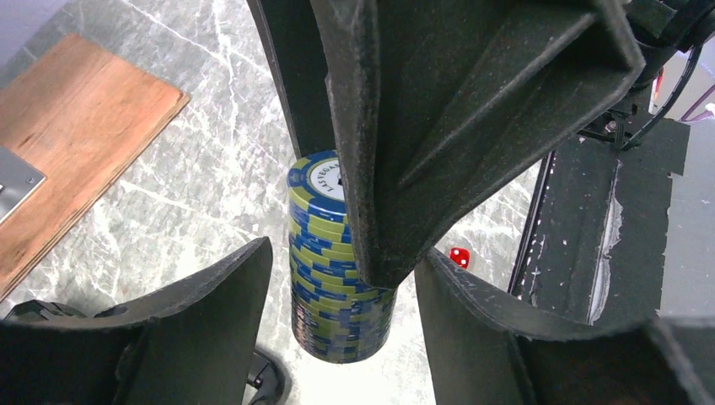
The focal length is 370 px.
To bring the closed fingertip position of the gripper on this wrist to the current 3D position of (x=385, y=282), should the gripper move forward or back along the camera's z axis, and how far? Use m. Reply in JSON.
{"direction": "back", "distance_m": 0.048}

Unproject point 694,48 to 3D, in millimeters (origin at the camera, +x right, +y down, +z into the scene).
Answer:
(314, -145, 335)

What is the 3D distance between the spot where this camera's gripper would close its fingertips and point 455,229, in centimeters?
24.0

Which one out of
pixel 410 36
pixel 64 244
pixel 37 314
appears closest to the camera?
pixel 410 36

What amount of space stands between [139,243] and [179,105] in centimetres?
17.4

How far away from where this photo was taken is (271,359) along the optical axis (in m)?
0.321

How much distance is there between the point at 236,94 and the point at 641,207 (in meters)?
0.464

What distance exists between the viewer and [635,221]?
1.152ft

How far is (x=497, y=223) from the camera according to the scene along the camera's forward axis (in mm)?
365

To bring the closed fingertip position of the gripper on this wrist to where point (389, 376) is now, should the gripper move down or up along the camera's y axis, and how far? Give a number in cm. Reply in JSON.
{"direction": "down", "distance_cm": 13.3}

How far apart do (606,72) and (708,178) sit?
419 millimetres

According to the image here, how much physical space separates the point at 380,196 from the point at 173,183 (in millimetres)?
389

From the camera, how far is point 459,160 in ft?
0.281

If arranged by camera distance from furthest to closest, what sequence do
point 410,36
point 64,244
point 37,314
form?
point 64,244 → point 37,314 → point 410,36

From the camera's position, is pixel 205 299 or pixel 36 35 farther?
pixel 36 35

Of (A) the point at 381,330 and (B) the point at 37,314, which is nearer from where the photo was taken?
(A) the point at 381,330

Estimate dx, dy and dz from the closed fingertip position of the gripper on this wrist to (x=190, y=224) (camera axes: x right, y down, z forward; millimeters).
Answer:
(-172, 3, 238)

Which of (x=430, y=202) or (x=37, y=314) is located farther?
(x=37, y=314)

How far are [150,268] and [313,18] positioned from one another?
355 millimetres

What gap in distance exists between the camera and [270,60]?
0.108 metres

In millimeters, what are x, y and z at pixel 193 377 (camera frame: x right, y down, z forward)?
(-36, 38, 79)

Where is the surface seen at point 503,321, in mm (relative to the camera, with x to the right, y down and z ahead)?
(28, 23, 70)

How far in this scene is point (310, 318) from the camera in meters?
0.121

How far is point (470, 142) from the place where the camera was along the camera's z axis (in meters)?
0.083

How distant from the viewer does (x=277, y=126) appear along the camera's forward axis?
42.9 centimetres

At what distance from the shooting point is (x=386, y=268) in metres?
0.098

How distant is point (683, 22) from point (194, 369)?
17.25 inches
